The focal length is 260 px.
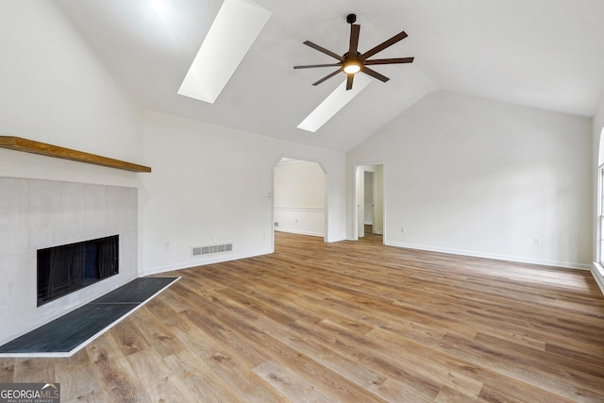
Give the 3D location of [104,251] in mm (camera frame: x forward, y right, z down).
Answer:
(3322, -2565, 649)

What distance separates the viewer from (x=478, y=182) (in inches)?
211

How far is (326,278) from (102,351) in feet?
8.87

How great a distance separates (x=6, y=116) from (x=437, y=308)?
175 inches

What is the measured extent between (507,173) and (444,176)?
1113 millimetres

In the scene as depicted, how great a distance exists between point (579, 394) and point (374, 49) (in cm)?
324

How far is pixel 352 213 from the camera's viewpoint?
24.9 ft

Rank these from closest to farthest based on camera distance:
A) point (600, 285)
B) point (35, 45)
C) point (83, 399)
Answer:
point (83, 399)
point (35, 45)
point (600, 285)

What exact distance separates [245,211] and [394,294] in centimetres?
321

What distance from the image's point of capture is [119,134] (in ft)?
11.4

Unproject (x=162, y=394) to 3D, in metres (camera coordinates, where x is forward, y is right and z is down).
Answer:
(1.57, -0.85, 1.18)

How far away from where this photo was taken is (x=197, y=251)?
457cm

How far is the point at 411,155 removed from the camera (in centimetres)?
633

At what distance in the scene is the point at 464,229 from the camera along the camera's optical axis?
554cm

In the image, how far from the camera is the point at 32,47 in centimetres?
233

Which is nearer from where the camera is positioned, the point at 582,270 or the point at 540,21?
the point at 540,21

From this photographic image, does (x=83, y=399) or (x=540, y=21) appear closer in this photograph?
(x=83, y=399)

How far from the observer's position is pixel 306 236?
8328 millimetres

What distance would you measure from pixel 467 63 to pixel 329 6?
2279 millimetres

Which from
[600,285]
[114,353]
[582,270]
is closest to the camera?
[114,353]

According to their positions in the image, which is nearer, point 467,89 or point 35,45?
point 35,45

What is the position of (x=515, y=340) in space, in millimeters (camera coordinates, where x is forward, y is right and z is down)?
(2188, 1826, 1185)

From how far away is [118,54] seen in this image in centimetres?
312
